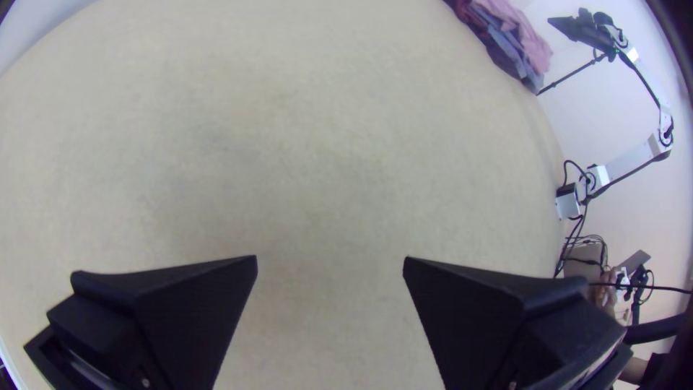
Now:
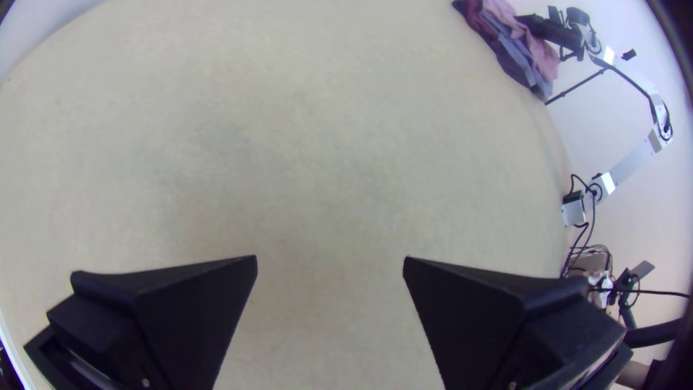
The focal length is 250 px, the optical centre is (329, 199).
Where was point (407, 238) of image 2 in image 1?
[397, 243]
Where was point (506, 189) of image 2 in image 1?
[499, 186]
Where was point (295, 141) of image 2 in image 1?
[276, 147]
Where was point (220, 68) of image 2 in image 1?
[198, 74]
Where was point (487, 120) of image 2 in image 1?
[478, 115]
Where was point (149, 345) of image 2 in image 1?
on the gripper
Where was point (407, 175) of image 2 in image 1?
[395, 177]
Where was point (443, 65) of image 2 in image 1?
[431, 60]
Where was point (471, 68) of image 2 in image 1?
[460, 62]
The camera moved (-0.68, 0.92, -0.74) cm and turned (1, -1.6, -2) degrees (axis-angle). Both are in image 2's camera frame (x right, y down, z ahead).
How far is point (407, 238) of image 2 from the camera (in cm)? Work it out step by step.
Same point in image 1: (397, 243)
Lens distortion: small
Corrected for the turn = (397, 243) rotated by (-1, 1.6, 2) degrees = (403, 250)
Shift in y = 250 − 238 = 12 px
Pixels from centre = 250 − 199 = 51 px
Depth = (focal length × move down − pixels from centre × move ahead) ÷ shift = (250 × 0.92 − 51 × (-0.74)) ÷ 12 = (230 − (-37.74)) ÷ 12 = 267.74 ÷ 12 = 22.3 cm
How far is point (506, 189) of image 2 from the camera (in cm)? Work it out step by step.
Same point in image 1: (499, 186)
Lens distortion: too large to triangulate
Estimated depth ≈ 29.4 cm
